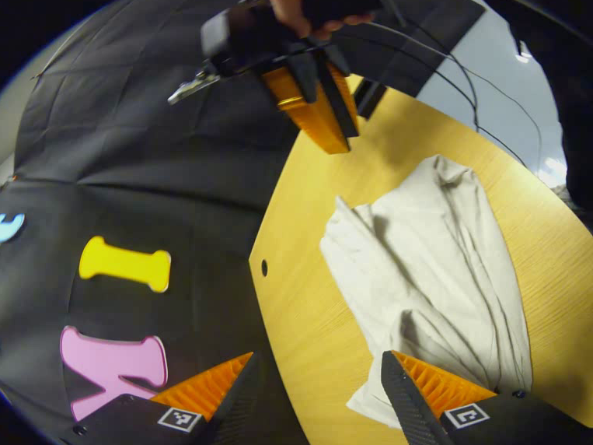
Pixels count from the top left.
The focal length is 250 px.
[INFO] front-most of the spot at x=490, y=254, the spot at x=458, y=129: spot at x=490, y=254
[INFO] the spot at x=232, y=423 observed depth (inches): 2.6
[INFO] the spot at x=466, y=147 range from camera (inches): 8.4
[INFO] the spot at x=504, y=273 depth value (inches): 6.0
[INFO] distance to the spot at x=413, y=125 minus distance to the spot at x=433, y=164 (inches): 2.4
